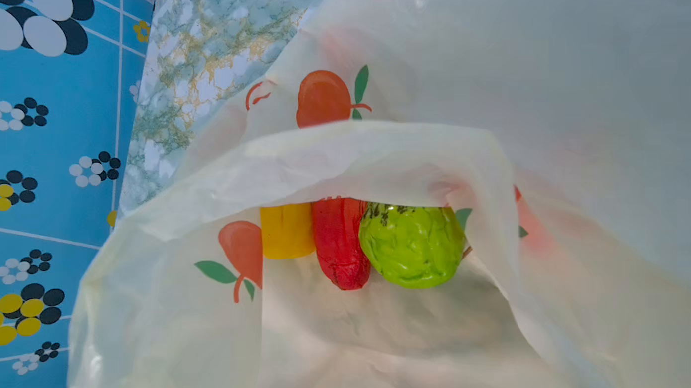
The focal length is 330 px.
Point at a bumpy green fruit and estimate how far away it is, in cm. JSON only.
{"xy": [411, 238], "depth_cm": 18.3}
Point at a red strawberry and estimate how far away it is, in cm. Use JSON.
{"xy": [338, 213], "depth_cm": 23.5}
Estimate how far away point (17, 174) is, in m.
0.481
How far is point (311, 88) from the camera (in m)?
0.236
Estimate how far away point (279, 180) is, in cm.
11.4
